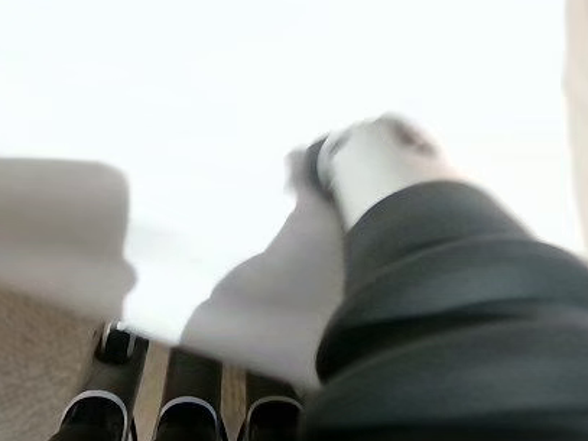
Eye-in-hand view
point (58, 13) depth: 6 in.
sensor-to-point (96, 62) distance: 7 in.
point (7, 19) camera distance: 6 in.
